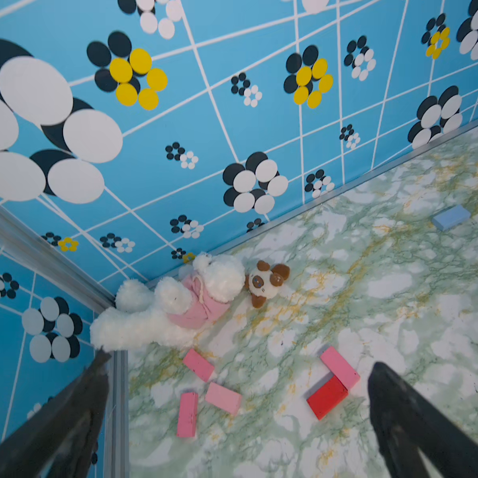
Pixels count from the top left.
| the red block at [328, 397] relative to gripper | Right 6.0 in, then down 13.2 in, then forward 8.0 in. |
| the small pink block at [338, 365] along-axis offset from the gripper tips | 9.4 in. |
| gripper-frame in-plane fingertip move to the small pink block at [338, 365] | Right 7.0 in, then down 12.3 in. |
